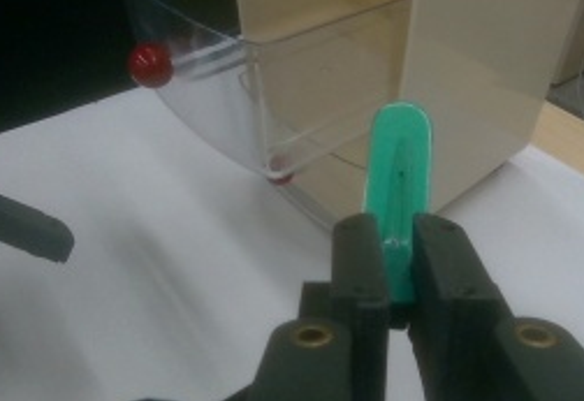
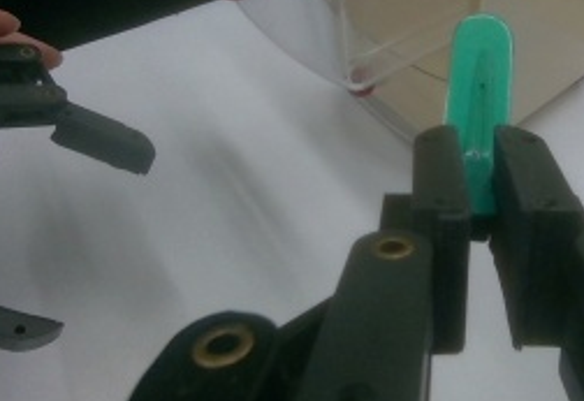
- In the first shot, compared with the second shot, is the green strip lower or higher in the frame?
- lower
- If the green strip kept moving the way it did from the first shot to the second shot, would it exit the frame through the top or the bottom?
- the top
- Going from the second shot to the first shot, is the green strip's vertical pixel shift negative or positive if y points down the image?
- positive
